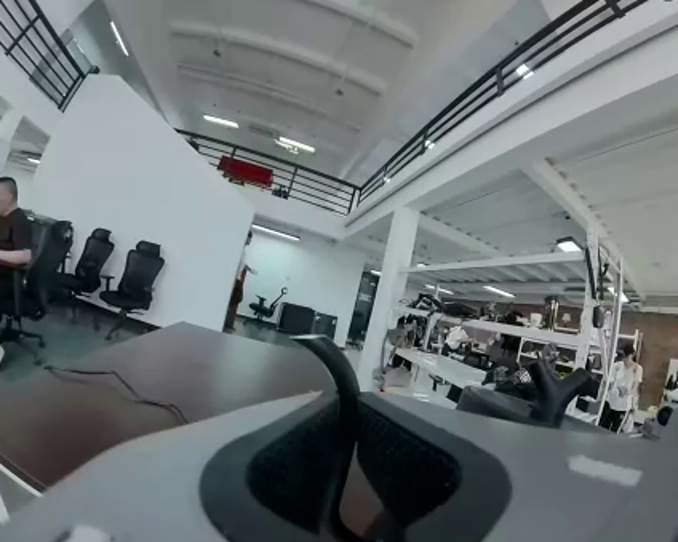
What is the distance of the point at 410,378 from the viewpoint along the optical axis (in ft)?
7.24

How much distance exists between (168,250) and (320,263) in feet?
10.66

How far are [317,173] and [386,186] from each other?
2.22 m

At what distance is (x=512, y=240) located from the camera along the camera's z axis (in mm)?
3098

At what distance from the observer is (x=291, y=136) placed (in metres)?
6.92

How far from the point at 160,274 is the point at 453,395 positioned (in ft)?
11.77

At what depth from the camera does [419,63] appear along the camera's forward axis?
10.905ft

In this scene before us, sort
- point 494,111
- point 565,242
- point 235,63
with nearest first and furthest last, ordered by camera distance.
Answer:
point 494,111 < point 565,242 < point 235,63

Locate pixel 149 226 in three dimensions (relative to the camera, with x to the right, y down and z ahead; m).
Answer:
(-2.350, -0.565, 2.536)

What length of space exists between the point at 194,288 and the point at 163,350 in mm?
2360

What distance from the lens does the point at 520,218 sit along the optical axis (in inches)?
96.51

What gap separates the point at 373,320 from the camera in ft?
8.57

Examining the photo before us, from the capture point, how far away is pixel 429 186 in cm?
216.5

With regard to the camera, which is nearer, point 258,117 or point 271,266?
point 271,266

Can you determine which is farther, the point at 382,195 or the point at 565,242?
the point at 382,195

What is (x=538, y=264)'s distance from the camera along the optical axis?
1115 mm

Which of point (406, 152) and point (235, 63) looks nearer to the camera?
point (406, 152)

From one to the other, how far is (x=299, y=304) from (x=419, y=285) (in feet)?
9.20

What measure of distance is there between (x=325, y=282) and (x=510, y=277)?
4.15m

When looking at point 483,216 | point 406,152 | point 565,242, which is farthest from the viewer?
point 406,152

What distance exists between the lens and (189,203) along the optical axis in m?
2.75

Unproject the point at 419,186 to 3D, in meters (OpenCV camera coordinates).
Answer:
(0.831, -0.881, 2.350)

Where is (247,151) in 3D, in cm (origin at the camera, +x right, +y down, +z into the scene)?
(-182.5, -238.8, 435.9)
